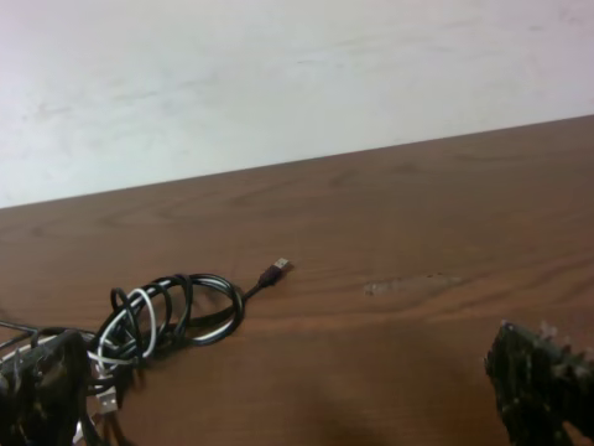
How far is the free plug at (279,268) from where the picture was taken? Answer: Looks like 39 cm.
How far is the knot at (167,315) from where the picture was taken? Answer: Looks like 34 cm.
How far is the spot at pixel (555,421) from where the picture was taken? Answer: Looks like 7 cm.
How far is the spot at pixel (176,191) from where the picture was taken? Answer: Looks like 60 cm.
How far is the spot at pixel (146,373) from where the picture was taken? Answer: Looks like 31 cm.
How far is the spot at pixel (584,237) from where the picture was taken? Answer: Looks like 37 cm.
